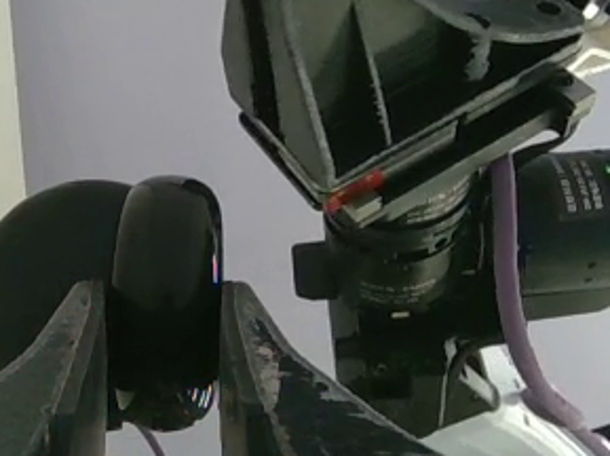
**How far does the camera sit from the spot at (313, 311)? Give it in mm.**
828 mm

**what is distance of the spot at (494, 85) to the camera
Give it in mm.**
262 mm

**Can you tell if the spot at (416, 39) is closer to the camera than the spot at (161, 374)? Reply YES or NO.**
NO

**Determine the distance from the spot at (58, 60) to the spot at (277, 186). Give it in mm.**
236 mm

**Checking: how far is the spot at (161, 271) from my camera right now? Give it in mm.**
136 mm

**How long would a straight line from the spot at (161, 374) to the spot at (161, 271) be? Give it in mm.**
17 mm

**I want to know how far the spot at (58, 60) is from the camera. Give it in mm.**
725 mm

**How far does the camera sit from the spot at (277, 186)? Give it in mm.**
781 mm

